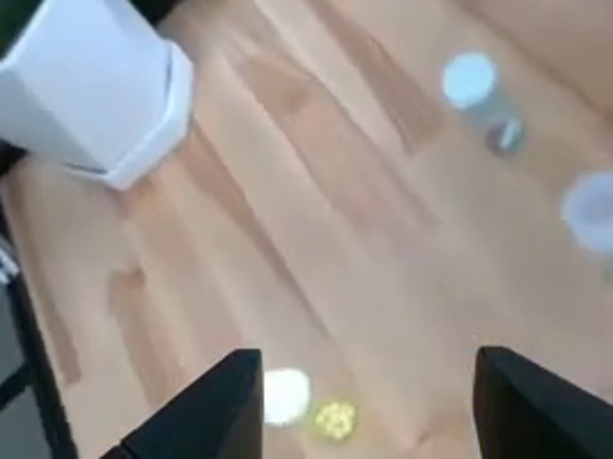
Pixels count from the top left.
Find the depth of the spot at (520, 294). -> 372 millimeters
Is the spot at (600, 437) less than 40 millimeters out from the lens? Return a boolean. -> false
Is the camera closer to the spot at (409, 446) than to the spot at (88, 347)? Return a boolean. -> true
Give the range difference of the spot at (295, 182) relative to the spot at (604, 115). -> 94 millimeters
What's the depth of the spot at (375, 343) in this frame? -> 404 millimeters
Estimate the true distance between the spot at (600, 437) and the spot at (520, 294). -> 304 millimeters
